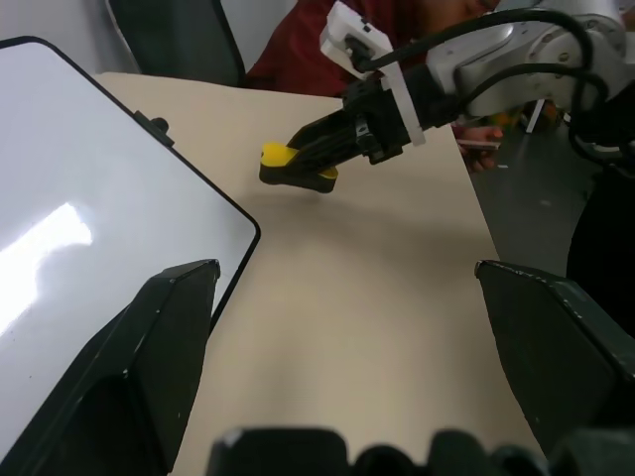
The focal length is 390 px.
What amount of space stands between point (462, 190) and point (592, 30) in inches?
8.93

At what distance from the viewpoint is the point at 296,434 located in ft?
0.167

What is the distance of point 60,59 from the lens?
22.8cm

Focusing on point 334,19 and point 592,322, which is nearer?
point 592,322

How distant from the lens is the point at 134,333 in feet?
0.206

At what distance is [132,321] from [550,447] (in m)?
0.078

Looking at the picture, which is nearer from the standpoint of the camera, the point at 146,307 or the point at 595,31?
the point at 146,307

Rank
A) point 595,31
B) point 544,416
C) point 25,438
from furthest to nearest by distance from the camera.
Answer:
point 595,31 > point 544,416 > point 25,438

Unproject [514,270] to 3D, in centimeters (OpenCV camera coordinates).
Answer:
(4.4, 0.7, 8.6)

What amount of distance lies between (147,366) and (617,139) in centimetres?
32.3

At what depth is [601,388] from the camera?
0.198ft

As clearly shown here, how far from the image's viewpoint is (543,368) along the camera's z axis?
7.3 centimetres

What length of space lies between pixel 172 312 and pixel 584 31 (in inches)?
10.60

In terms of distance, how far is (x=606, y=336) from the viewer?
0.207 feet

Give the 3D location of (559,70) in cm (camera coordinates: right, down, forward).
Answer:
(14.8, -10.4, 23.7)

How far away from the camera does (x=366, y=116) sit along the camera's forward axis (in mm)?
284

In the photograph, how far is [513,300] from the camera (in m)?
0.085

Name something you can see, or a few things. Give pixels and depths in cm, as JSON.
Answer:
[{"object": "eraser", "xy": [287, 159], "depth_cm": 31.5}]
